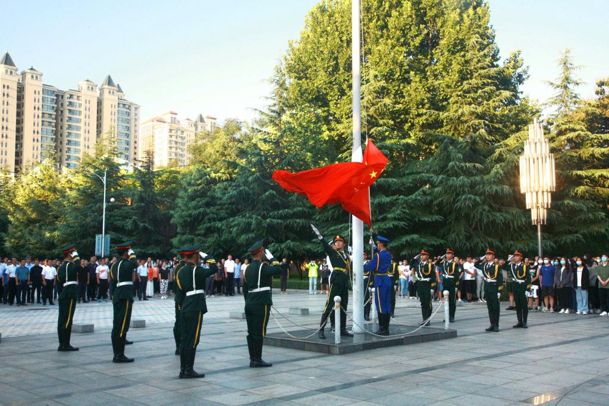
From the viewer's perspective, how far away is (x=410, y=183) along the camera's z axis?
109 ft

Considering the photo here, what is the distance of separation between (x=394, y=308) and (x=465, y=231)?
17.5 metres

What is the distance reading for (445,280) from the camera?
654 inches

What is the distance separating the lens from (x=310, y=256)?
123 ft

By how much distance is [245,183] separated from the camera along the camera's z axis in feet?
120

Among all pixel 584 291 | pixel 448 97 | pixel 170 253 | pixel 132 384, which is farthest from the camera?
pixel 170 253

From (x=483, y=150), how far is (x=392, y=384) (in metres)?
28.5

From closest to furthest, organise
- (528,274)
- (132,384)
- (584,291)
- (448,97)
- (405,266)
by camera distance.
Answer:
(132,384), (528,274), (584,291), (405,266), (448,97)

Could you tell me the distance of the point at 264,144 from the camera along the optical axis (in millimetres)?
37188

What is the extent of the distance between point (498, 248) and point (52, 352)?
26575 mm

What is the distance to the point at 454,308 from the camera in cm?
1655

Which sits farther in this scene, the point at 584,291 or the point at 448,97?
the point at 448,97

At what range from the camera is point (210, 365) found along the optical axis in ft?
30.6

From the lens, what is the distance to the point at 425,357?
10.0m

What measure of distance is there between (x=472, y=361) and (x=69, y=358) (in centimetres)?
702

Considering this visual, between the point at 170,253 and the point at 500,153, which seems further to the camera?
the point at 170,253

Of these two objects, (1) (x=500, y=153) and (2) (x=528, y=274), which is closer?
(2) (x=528, y=274)

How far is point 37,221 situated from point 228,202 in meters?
24.9

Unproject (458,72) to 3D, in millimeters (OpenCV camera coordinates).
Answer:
(9478, -7980, 34844)

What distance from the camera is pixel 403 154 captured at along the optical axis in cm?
3606

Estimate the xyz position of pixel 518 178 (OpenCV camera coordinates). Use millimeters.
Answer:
(12529, -1442, 33156)

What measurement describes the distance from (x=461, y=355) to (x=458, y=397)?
11.0 ft

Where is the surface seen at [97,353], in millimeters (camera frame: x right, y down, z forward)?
(-3841, 2783, 10516)
